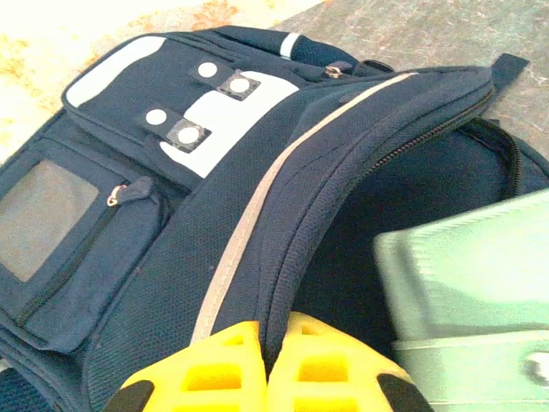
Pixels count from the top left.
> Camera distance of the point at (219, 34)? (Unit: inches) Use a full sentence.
The point at (219, 34) is at a depth of 13.7 inches.
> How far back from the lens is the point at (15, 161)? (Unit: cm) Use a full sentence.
Seen from the camera, the point at (15, 161) lies at a depth of 27.8 centimetres.
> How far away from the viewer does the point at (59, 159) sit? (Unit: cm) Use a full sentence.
The point at (59, 159) sits 26.5 centimetres from the camera.
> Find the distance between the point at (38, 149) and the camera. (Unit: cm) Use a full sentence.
Seen from the camera, the point at (38, 149) lies at a depth of 27.6 centimetres.
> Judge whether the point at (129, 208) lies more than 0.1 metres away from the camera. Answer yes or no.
Yes
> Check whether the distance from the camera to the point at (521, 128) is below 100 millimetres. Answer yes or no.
No
